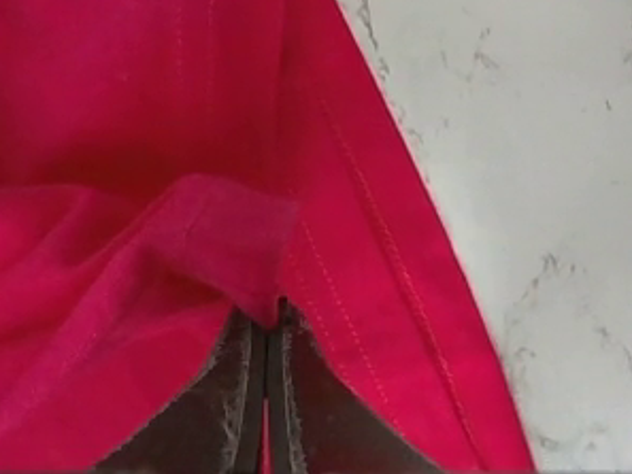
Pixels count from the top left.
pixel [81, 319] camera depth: 189 millimetres
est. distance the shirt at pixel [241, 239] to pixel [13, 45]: 68 millimetres
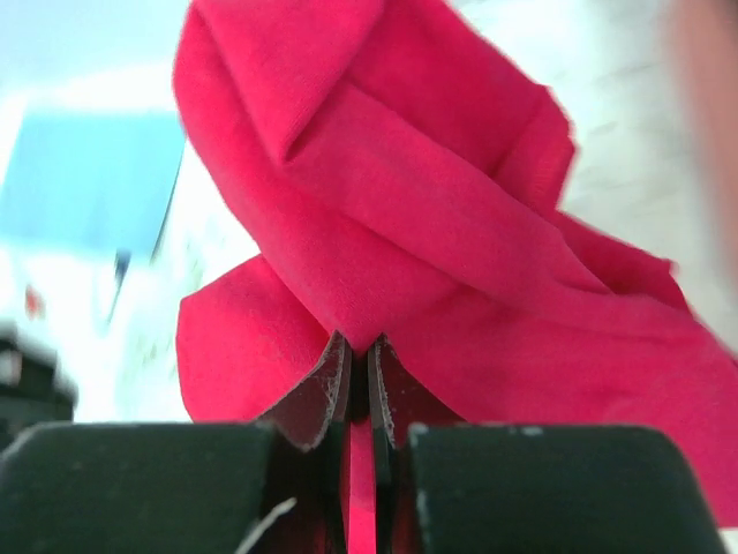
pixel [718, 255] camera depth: 396 millimetres
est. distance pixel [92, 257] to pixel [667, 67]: 715 millimetres
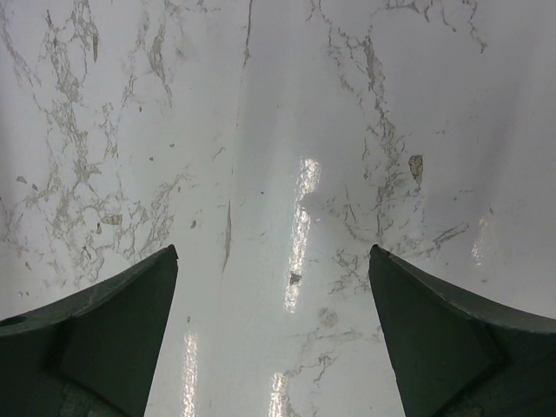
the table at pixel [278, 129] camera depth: 208 millimetres
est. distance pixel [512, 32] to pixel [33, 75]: 354 millimetres
